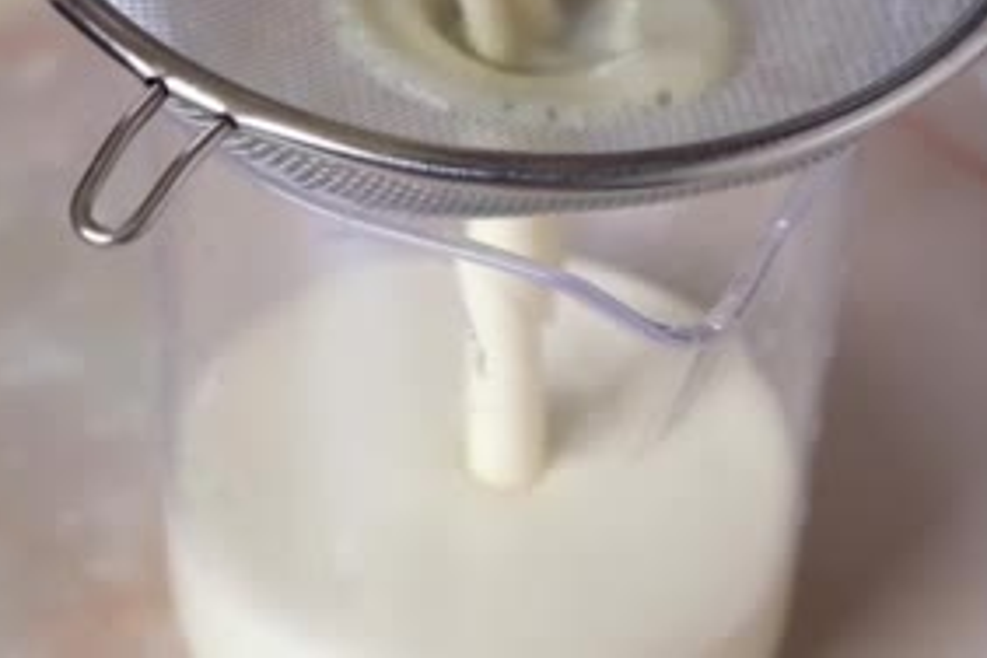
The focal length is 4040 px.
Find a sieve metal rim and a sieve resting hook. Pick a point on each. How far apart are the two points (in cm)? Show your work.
Sieve metal rim: pixel (726, 148), depth ~ 67.8 cm
Sieve resting hook: pixel (117, 152), depth ~ 68.4 cm
Difference in the image plane ~ 10.3 cm
Depth difference = 68.4 - 67.8 = 0.6 cm
Straight-line distance = sqrt(difference in the image plane**2 + depth difference**2) = sqrt(10.3**2 + 0.6**2) = 10.3 cm
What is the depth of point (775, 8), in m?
0.786
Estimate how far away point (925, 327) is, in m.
0.887
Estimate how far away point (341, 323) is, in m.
0.799
